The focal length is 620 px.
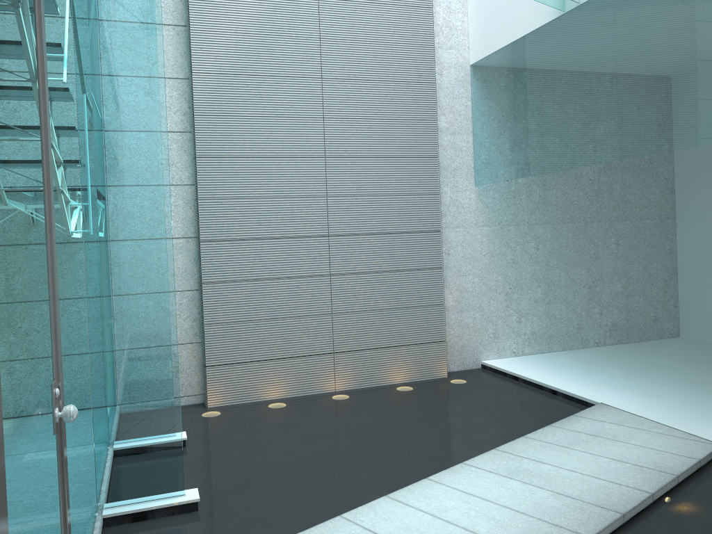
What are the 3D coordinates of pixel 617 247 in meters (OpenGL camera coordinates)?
(2.56, -0.02, -6.02)

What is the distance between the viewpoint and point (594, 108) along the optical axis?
4.02m

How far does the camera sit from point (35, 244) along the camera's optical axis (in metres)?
1.55

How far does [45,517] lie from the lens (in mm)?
1515

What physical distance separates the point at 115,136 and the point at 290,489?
187 centimetres

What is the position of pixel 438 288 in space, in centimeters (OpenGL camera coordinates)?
(69, -36, -518)

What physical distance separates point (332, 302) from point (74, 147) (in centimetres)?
269

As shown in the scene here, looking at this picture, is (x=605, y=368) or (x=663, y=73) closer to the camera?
(x=663, y=73)

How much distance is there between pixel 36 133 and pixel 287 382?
11.2 feet

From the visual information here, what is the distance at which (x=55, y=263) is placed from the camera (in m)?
1.81

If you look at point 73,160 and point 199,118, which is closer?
point 73,160

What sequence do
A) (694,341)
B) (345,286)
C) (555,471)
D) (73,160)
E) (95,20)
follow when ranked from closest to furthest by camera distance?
1. (73,160)
2. (95,20)
3. (555,471)
4. (345,286)
5. (694,341)

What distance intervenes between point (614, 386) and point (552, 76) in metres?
2.29

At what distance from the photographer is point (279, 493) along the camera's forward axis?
9.84 ft

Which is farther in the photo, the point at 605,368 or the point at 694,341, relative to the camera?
the point at 694,341

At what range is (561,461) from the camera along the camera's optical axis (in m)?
3.10

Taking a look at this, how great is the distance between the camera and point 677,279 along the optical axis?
626 cm

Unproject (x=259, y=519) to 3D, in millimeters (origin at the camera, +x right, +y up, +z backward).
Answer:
(-429, -1212, -2726)

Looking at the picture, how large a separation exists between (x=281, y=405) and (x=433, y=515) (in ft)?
7.23

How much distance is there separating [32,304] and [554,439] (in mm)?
2851

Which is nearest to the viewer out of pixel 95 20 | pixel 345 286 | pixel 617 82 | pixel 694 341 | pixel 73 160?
pixel 73 160

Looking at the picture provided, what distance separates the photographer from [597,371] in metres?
4.96

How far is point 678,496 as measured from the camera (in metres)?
2.78
